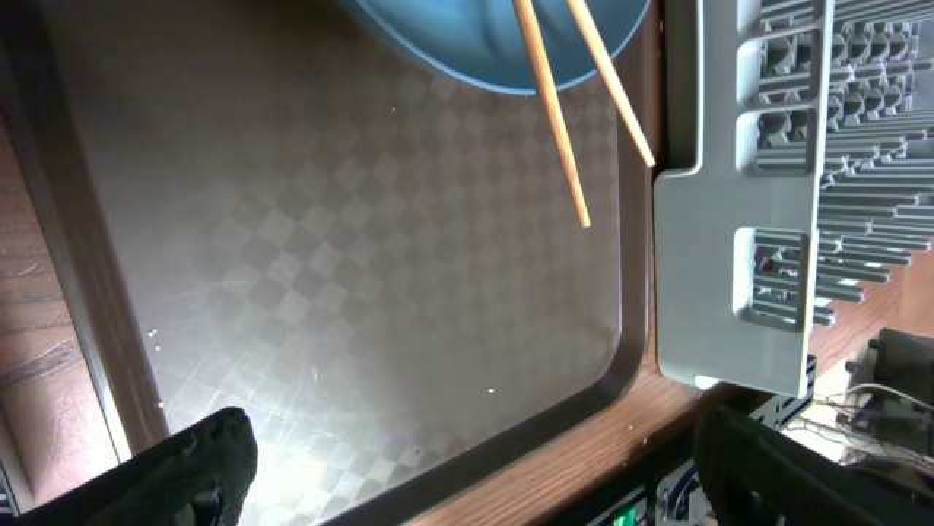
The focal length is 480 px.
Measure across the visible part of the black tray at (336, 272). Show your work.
True size ~ 30.6 cm
Edges: (56, 262), (647, 262)
Size in the image = 647 - 56 = 591 px
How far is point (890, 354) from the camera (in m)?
2.651
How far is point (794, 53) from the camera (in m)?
0.264
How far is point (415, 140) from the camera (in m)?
0.225
